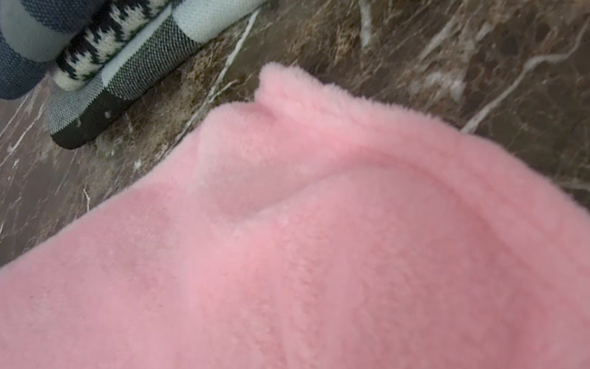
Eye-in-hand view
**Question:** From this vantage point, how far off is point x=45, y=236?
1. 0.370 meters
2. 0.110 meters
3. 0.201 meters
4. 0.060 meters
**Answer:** 1. 0.370 meters

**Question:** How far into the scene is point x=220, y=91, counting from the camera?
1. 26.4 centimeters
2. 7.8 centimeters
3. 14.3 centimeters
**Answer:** 1. 26.4 centimeters

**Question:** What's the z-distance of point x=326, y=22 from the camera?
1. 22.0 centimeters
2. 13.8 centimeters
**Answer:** 1. 22.0 centimeters

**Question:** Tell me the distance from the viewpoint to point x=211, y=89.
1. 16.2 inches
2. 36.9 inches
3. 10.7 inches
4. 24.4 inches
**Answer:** 3. 10.7 inches

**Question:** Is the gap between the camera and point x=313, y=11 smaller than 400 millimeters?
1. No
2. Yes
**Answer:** 2. Yes

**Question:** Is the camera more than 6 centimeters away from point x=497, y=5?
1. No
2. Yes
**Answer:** 2. Yes

